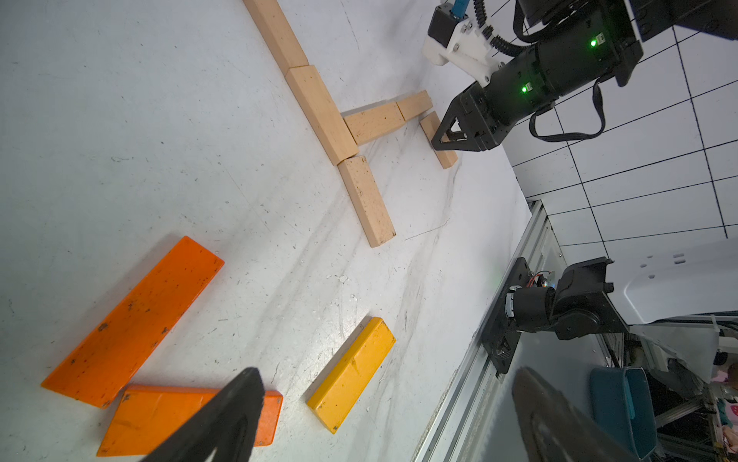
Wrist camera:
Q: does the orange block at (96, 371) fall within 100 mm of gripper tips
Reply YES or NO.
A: NO.
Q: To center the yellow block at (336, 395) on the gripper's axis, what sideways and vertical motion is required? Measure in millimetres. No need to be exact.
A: 36 mm left and 117 mm down.
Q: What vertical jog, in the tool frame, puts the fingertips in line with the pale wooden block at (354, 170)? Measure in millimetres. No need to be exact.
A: 20 mm up.
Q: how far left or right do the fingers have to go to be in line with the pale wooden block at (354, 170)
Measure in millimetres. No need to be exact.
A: 27 mm left.
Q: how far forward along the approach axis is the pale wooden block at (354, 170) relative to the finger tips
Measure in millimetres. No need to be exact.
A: 200 mm.
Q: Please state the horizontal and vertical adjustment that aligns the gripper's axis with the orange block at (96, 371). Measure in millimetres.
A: 147 mm left and 32 mm down.
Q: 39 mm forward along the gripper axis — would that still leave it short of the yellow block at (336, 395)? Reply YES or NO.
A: YES.
